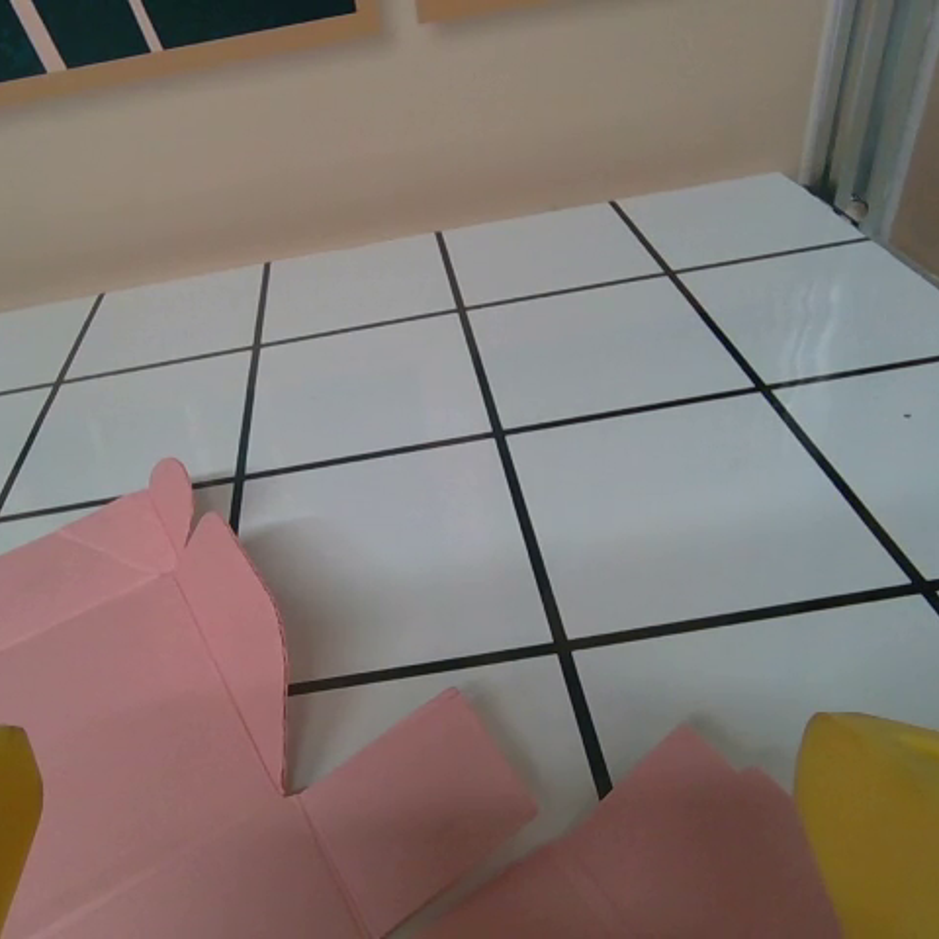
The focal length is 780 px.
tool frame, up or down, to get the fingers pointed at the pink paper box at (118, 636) down
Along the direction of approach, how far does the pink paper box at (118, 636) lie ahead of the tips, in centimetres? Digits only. 12.7
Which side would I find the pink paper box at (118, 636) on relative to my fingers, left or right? left
